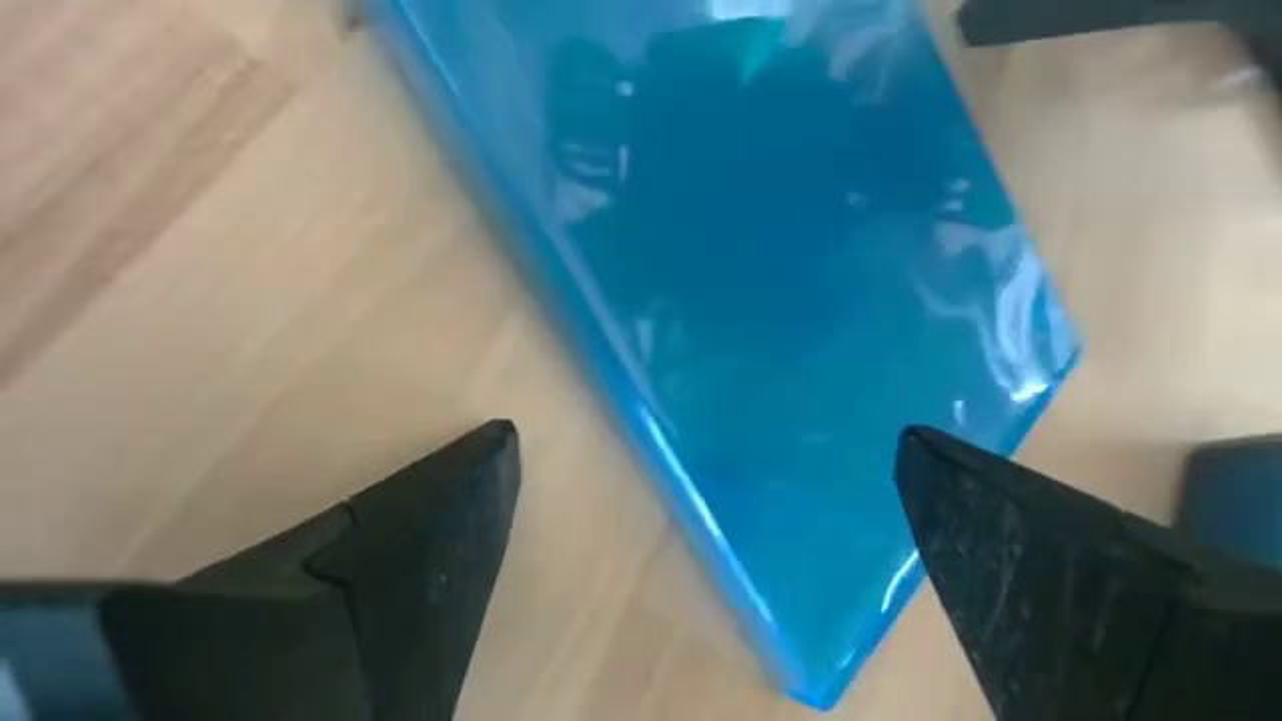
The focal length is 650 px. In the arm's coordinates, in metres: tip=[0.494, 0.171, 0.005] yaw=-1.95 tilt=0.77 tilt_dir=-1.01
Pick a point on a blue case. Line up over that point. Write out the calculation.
Blue case: pixel (724, 159)
Going straight down, the gripper lands at: (674, 474)
Gap right in the picture ≈ 0.010 m
Gap up in the picture ≈ 0.063 m
Picture right, in the arm's axes = (cos(yaw), sin(yaw)) = (cos(-1.95), sin(-1.95)) = (-0.370, -0.929)
Picture up, in the arm's axes = (-sin(yaw), cos(yaw)) = (0.929, -0.370)
Move = gap right × picture right + gap up × picture up = 0.010 × (-0.370, -0.929) + 0.063 × (0.929, -0.370) = (0.055, -0.033) m
Target = tip + move = (0.494, 0.171) + (0.055, -0.033) = (0.549, 0.138) m
Length of the move = √(0.055² + (-0.033)²) = 0.064 m
Already lined up (within 0.02 m)? 0.064 ≥ 0.02, so no
